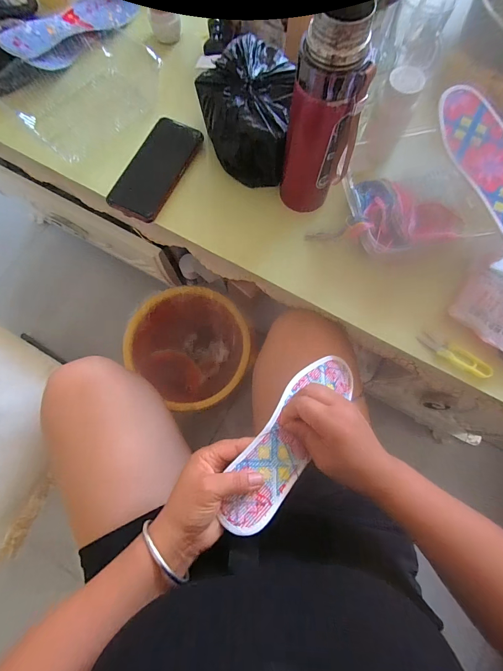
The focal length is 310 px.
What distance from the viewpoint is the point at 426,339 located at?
0.394 metres

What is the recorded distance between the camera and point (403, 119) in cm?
39.8

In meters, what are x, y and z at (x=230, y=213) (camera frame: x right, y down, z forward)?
(-0.031, -0.178, 0.452)

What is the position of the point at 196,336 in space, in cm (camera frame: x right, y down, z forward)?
(-14.2, 0.4, 80.0)

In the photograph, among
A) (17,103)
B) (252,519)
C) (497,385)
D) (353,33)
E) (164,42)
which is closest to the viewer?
(353,33)

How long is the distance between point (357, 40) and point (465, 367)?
362 mm

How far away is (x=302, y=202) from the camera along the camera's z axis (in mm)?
424

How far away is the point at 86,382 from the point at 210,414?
1.492ft

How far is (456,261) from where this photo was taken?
0.380m

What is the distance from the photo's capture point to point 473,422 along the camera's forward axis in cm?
62.8

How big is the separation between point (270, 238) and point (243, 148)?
12.0 cm

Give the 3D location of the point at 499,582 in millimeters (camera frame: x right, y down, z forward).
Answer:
(212, 210, 264)

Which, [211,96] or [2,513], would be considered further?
[2,513]

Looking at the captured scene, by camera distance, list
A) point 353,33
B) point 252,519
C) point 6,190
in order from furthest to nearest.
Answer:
point 6,190, point 252,519, point 353,33

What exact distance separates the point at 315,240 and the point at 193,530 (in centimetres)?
37.2

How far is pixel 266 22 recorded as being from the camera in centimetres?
47.7

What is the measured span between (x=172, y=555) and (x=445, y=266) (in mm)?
437

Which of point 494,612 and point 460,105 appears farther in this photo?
point 460,105

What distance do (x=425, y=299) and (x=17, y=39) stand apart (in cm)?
70.4

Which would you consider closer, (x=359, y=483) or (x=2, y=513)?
(x=359, y=483)

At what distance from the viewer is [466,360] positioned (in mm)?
388

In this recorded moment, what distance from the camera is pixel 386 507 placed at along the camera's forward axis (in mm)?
305

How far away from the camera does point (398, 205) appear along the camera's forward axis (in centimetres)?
39.0
